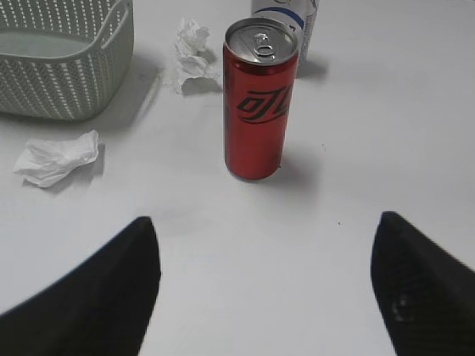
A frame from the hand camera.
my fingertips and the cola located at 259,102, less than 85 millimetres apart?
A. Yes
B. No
B
